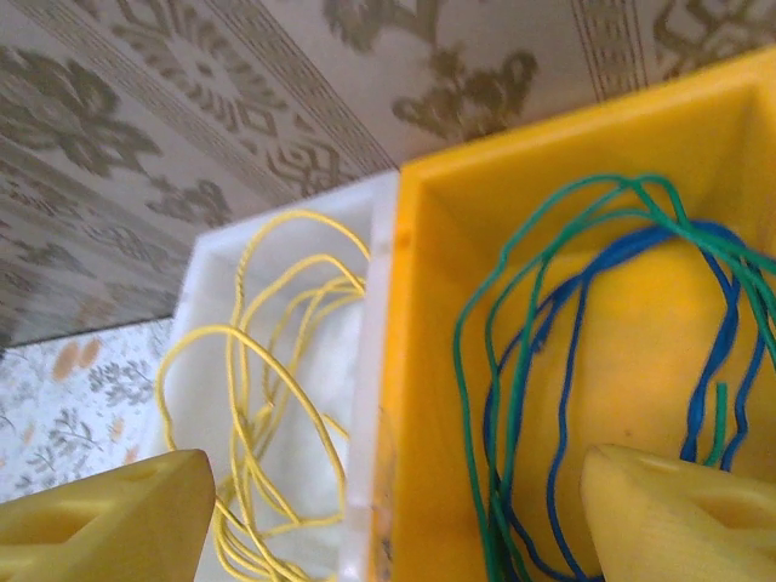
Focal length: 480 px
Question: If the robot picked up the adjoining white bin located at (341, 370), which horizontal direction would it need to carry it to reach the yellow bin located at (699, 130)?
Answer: right

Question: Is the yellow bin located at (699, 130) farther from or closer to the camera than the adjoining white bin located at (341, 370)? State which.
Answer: closer

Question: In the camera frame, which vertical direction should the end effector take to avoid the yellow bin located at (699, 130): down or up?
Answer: down

